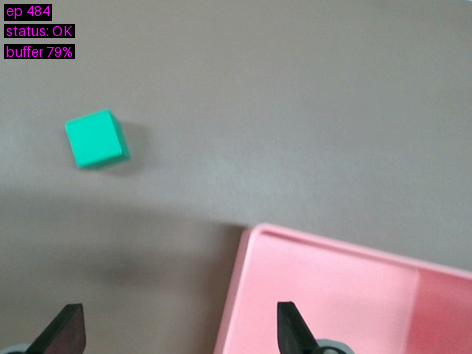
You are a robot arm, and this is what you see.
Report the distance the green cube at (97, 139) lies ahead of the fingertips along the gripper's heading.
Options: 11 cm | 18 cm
18 cm

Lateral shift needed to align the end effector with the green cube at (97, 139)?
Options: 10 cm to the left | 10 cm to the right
10 cm to the left

